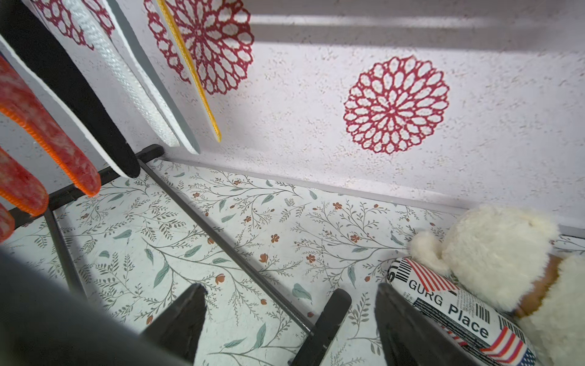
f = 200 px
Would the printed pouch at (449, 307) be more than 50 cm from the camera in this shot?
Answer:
No
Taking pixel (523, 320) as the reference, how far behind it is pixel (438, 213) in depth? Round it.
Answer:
15 cm
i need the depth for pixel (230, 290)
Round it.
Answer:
32 cm
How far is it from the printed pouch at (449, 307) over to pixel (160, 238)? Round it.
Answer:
47 cm
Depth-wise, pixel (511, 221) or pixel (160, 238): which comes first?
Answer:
Pixel (511, 221)
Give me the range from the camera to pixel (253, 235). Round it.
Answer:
39 cm
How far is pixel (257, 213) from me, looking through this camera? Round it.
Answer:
43 cm
